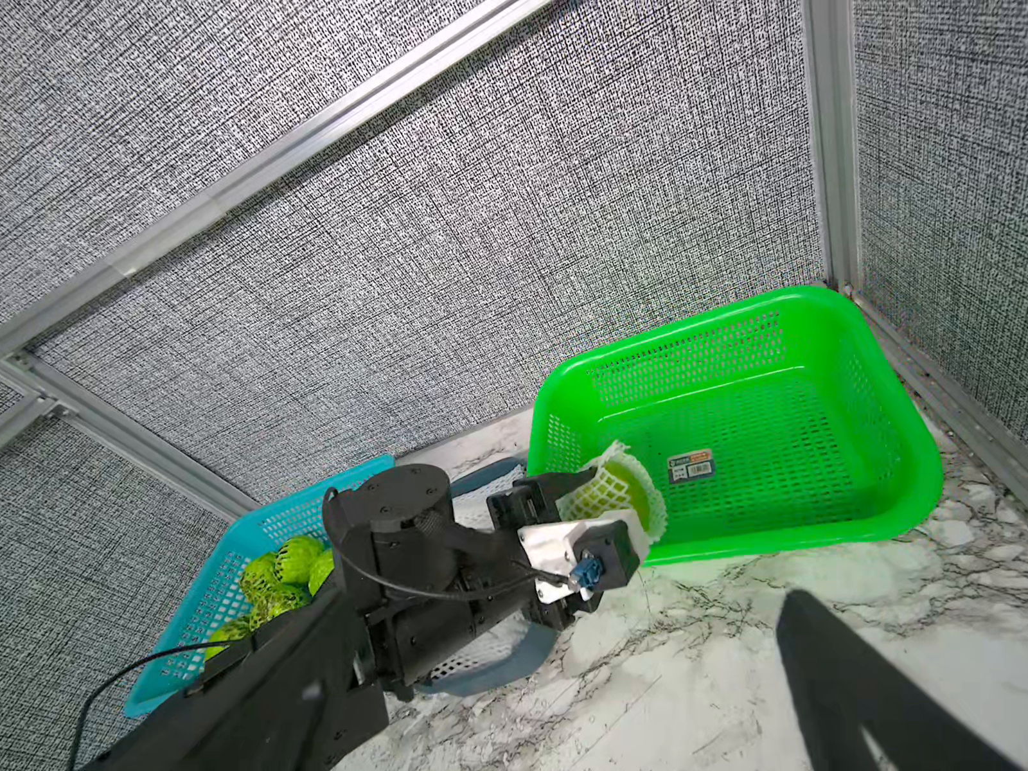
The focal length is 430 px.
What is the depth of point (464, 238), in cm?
57.9
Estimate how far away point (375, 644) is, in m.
0.23
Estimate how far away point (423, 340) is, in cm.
67.4
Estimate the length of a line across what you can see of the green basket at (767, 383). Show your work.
Actual size ≈ 38.2 cm
Edges: (530, 451), (912, 404)
Size in pixels = √((912 - 530)² + (451 - 404)²) = 385 px
